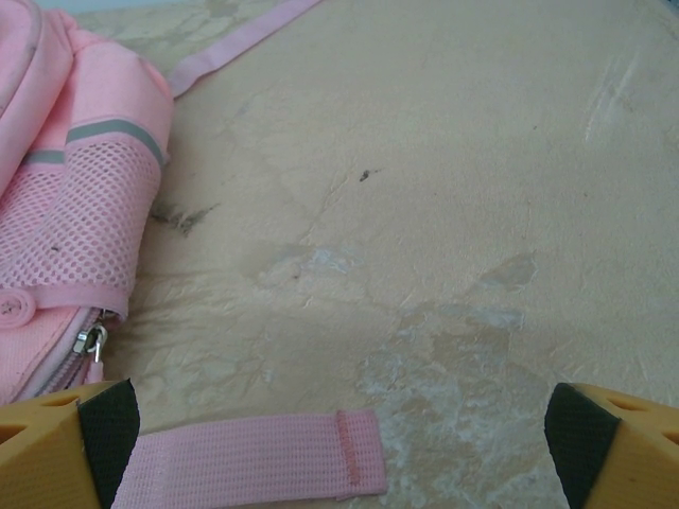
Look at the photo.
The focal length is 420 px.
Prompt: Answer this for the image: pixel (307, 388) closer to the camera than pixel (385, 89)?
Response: Yes

